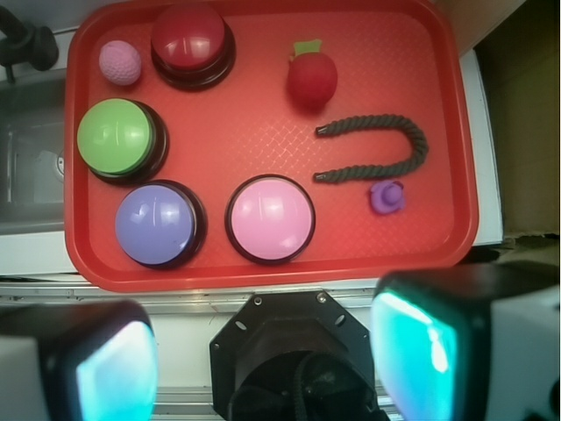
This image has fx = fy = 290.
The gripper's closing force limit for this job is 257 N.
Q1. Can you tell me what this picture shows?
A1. A robot's gripper is above a red tray holding four coloured push buttons, a pink ball, a red fruit-like toy, a dark rope and a small purple toy, with a sink off to the left.

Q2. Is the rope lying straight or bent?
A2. It is bent into a U shape.

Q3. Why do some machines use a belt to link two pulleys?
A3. A belt carries turning motion from one pulley to the other, even when their shafts are apart.

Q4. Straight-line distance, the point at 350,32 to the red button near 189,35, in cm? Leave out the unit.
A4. 16.8

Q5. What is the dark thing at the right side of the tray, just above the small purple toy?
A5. A short piece of dark rope

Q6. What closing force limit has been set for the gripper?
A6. The closing force limit is 257 N.

